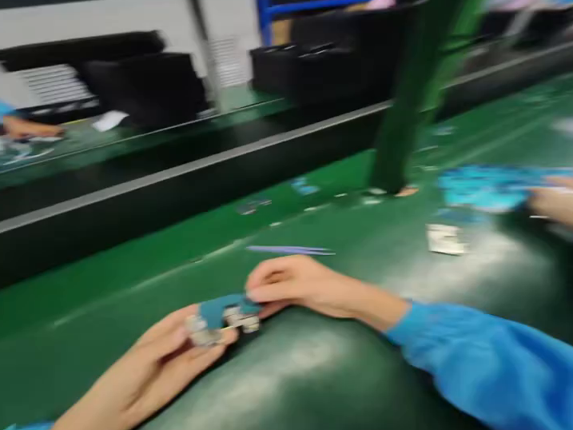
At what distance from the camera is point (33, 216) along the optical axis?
528mm

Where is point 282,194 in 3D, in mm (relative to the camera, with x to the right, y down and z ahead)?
(-12, -58, 510)

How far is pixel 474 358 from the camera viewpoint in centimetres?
26.1

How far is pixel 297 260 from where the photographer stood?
31.2 cm

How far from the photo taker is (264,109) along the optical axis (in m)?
1.005

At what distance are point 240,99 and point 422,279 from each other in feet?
3.702

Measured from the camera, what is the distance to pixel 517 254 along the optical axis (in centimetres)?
41.5

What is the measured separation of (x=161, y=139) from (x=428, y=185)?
801 mm

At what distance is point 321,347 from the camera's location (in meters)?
0.320

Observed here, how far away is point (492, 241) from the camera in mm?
428

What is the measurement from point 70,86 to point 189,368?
6.649 ft

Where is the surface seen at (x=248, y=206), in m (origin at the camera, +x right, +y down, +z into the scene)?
(-0.076, -0.025, 0.483)

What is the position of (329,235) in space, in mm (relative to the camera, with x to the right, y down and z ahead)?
(66, 42, 436)

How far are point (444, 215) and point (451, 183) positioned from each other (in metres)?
0.123

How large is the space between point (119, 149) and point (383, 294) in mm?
927

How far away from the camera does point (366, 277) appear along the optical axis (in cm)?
38.6

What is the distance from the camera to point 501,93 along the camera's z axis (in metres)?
1.450
